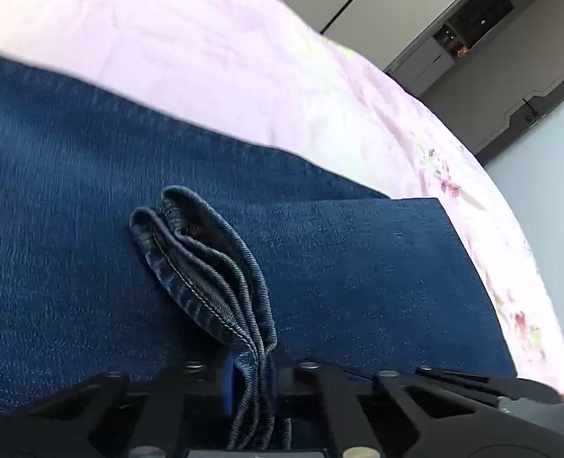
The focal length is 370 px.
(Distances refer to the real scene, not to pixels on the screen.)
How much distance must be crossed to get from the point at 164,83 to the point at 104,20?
100 millimetres

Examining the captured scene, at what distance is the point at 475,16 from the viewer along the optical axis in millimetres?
3342

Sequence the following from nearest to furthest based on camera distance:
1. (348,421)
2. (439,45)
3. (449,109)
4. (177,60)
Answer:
(348,421), (177,60), (449,109), (439,45)

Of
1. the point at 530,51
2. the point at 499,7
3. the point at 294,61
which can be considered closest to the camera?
the point at 294,61

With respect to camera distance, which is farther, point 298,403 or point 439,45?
point 439,45

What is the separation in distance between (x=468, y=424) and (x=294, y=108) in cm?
34.6

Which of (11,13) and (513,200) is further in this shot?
(513,200)

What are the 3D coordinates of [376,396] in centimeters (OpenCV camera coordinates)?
(2.5, 4.3, 8.6)

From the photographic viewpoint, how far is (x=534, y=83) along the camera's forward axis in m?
1.884

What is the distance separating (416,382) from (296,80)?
393mm

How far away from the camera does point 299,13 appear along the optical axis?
1.491m

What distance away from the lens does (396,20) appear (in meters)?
1.537

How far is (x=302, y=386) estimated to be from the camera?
0.318 feet

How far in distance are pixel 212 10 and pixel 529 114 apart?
234.7 centimetres

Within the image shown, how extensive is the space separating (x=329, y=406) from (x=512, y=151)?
8.642ft

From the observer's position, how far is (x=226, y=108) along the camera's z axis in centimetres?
29.3

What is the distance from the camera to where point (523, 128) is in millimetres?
1970

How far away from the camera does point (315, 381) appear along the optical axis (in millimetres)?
95

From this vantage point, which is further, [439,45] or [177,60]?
[439,45]

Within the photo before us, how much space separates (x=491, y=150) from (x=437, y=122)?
1793 millimetres

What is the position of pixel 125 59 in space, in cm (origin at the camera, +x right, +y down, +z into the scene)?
(-12.0, -13.8, 25.1)

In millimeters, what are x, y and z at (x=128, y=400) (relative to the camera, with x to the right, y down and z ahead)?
(-38, 42, 79)

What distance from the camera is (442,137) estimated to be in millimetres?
737
